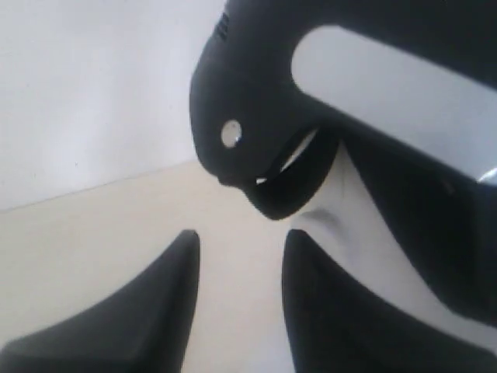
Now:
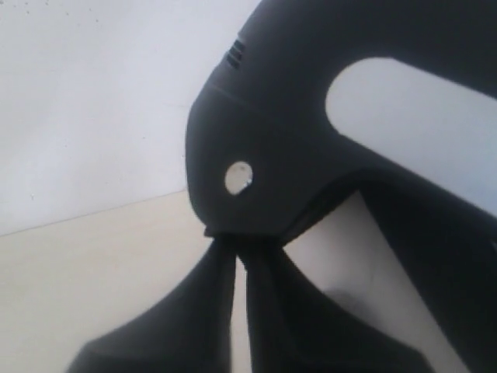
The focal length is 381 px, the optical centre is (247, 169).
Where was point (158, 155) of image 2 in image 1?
[181, 126]
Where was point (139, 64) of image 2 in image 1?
[159, 40]
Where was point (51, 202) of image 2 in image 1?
[88, 170]
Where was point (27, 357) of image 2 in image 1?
[74, 299]
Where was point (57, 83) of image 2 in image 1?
[88, 61]
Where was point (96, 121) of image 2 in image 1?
[124, 95]
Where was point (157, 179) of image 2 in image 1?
[181, 148]
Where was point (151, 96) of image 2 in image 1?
[172, 70]
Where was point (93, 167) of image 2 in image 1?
[123, 138]
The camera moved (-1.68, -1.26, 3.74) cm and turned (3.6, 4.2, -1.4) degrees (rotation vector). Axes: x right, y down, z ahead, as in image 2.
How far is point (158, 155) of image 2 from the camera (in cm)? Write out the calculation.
Same point in image 1: (181, 126)
Lens distortion: small
With the camera's turn undone = (181, 126) rotated by (-3.6, -4.2, 1.4) degrees = (153, 148)
Shift in y = 148 - 155 = -7 px, too small to triangulate
Depth by eye ≈ 57.1 cm
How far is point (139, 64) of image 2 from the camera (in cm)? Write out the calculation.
Same point in image 1: (159, 40)
Lens distortion: small
With the camera's turn undone = (159, 40) rotated by (-3.6, -4.2, 1.4) degrees = (134, 62)
Shift in x = 134 - 139 = -5 px, too small to triangulate
Depth by eye ≈ 47.8 cm
